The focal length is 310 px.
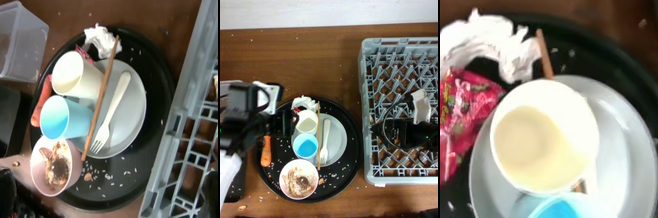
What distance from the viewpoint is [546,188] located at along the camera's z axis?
0.675ft

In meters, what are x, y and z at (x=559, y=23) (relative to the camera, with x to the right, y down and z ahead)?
(0.010, -0.085, 0.305)

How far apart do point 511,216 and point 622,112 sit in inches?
5.94

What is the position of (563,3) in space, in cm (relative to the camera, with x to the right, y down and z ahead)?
(1.5, -11.5, 33.6)

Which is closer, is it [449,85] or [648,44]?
[449,85]

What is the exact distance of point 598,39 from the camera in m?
0.321

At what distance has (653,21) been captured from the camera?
0.370 meters

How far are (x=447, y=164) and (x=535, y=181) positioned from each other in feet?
0.301

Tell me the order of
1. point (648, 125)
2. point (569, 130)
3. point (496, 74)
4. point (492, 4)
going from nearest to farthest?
point (569, 130), point (496, 74), point (492, 4), point (648, 125)

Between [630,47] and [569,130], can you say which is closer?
[569,130]

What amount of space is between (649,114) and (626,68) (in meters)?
0.058

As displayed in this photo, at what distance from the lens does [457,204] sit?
0.267 meters

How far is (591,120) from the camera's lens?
0.726 feet

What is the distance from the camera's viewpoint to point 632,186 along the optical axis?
1.049 ft

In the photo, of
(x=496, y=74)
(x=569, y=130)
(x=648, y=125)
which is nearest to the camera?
(x=569, y=130)

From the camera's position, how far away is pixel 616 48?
326 millimetres

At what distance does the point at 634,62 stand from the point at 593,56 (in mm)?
45

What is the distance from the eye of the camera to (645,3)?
0.371 m

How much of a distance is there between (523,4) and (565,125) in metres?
0.150

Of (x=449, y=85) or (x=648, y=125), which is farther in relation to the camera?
(x=648, y=125)

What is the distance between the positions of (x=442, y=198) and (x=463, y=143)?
0.052 metres

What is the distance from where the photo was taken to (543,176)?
0.225 m

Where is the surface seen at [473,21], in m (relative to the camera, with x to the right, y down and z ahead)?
(-0.065, -0.075, 0.265)
